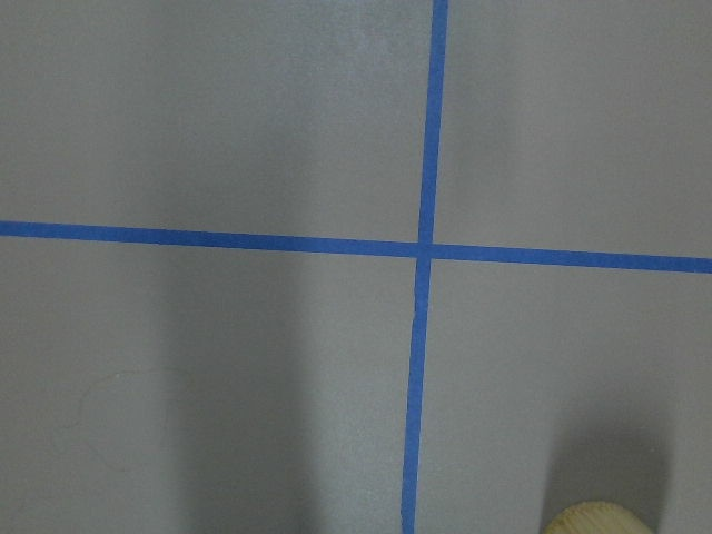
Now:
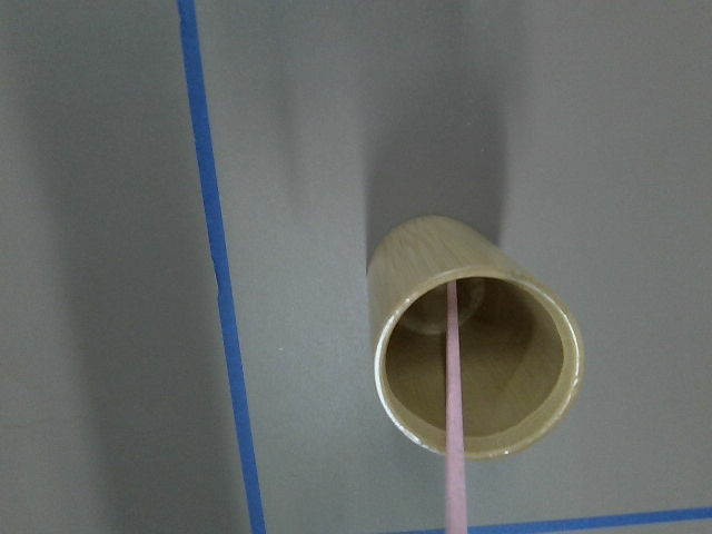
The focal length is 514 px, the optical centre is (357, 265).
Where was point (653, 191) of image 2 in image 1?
out of view
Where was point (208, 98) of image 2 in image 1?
[425, 379]
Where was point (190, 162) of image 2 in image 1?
[399, 429]
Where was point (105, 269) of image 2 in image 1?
[303, 511]
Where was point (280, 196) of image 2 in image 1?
[472, 467]
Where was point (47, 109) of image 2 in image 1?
[287, 370]
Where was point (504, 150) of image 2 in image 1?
[671, 453]
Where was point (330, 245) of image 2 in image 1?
[509, 515]
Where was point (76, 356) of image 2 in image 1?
out of view
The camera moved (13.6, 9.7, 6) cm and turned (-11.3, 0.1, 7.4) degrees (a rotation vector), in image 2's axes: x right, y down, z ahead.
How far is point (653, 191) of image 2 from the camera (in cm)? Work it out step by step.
Same point in image 1: out of view, so can't triangulate
Depth by eye ≈ 31.0 cm
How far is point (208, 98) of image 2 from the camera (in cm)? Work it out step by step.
Same point in image 1: (425, 379)
Lens distortion: small
Corrected for the turn = (425, 379) rotated by (11.3, -0.1, -7.4) degrees = (430, 267)
Shift in x = 430 − 208 = 222 px
Pixels from centre = 430 − 357 = 73 px
Depth = (focal length × move right − pixels from centre × move ahead) / shift = (514 × 13.6 − 73 × 6) / 222 = (6990.4 − 438) / 222 = 6552.4 / 222 = 29.5 cm
